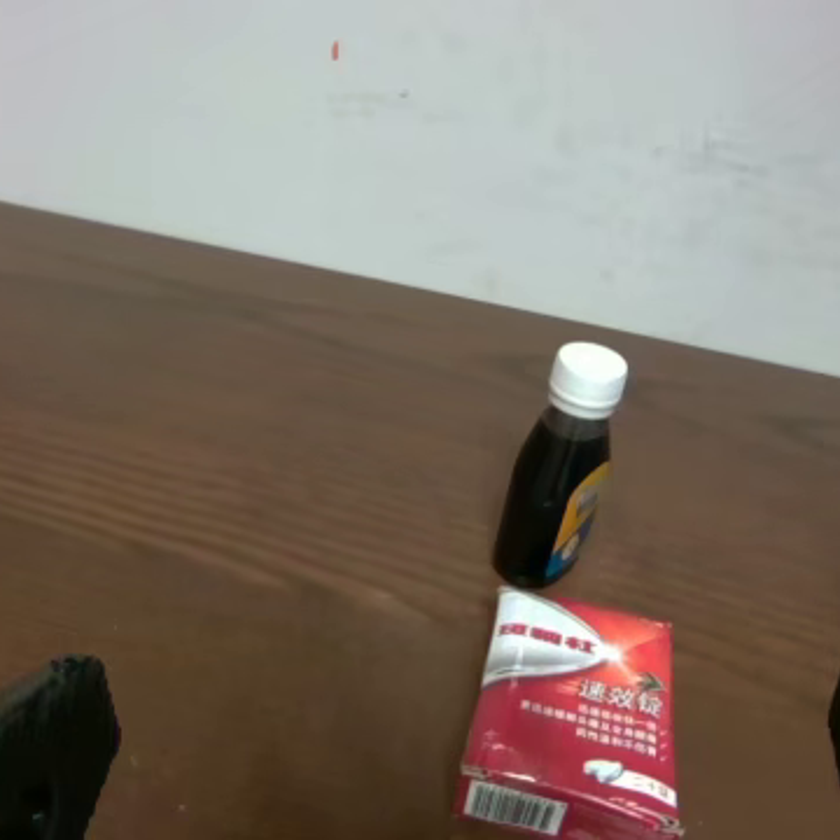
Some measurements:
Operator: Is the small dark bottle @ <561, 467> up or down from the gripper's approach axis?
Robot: down
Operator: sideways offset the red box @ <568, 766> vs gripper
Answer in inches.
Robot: right 1.4 in
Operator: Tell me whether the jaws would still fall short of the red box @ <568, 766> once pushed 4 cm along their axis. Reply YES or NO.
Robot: YES
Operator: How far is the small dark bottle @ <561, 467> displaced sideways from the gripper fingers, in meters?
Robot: right 0.044 m
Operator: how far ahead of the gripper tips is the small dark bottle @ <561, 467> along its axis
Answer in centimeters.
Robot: around 20.9 cm
